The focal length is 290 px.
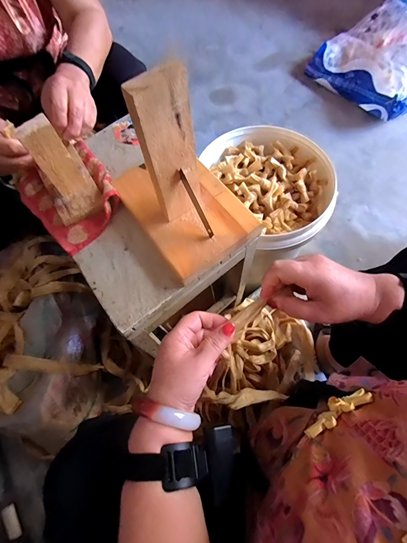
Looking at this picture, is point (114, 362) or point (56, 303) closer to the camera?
point (56, 303)

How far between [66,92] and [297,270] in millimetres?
417

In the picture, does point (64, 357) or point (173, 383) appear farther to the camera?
point (64, 357)

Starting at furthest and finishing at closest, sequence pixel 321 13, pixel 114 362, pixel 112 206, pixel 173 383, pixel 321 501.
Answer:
pixel 321 13 → pixel 114 362 → pixel 112 206 → pixel 173 383 → pixel 321 501

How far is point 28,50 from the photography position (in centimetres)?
61.1

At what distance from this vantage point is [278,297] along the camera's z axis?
1.092 feet

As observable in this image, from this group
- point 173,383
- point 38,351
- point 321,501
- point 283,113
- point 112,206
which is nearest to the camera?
point 321,501

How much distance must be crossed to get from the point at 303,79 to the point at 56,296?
1366 millimetres

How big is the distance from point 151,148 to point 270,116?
1.150 m

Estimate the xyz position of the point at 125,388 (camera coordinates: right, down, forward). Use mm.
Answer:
(-211, 315, 785)

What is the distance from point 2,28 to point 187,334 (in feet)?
2.282

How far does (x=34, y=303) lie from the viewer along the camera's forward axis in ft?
2.196

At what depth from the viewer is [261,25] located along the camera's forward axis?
145.4 centimetres

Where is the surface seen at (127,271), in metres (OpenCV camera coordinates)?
(-0.111, 0.000, 0.426)

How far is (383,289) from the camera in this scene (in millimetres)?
310

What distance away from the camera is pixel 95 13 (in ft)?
1.906

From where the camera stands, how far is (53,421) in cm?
62.7

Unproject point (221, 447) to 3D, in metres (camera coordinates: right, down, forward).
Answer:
(0.018, 0.180, 0.299)

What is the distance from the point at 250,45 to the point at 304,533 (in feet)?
5.852

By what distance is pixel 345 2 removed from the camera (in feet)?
4.845

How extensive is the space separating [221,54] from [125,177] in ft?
4.397

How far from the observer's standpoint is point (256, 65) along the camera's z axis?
1381mm

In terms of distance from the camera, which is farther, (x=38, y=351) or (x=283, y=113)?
(x=283, y=113)
